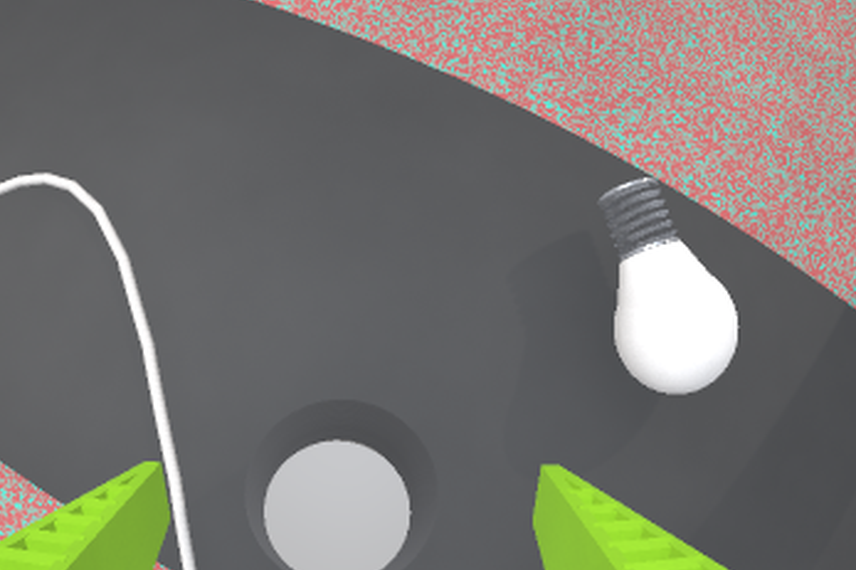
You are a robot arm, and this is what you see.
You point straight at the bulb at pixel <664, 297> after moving 105 mm right and 19 mm up.
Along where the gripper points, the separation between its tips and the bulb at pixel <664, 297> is 87 mm.
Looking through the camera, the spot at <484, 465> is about 228 mm away.
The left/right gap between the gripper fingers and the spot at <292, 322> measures 26 mm left.
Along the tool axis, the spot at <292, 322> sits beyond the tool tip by 122 mm.
